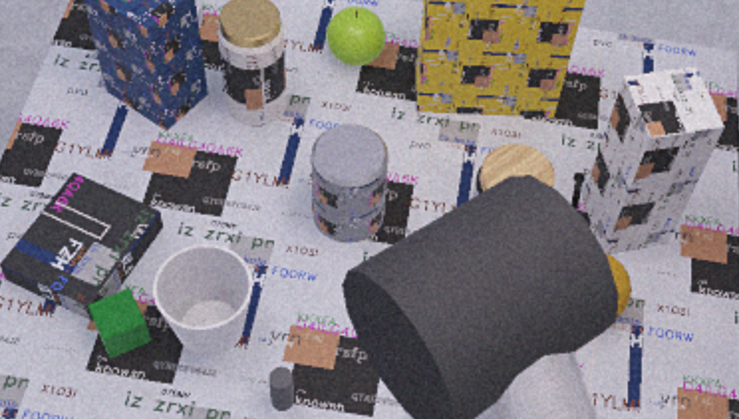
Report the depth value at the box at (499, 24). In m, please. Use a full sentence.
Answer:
Along the camera's viewing axis, the box at (499, 24) is 1.124 metres out.
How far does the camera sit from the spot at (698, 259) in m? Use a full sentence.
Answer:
In camera coordinates, the spot at (698, 259) has a depth of 1.152 metres.
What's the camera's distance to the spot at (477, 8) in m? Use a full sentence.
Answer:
From where the picture was taken, the spot at (477, 8) is about 1.106 metres away.
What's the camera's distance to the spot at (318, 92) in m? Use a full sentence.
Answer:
The image puts the spot at (318, 92) at a depth of 1.256 metres.
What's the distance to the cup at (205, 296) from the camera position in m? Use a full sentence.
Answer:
The camera is separated from the cup at (205, 296) by 1.099 metres.
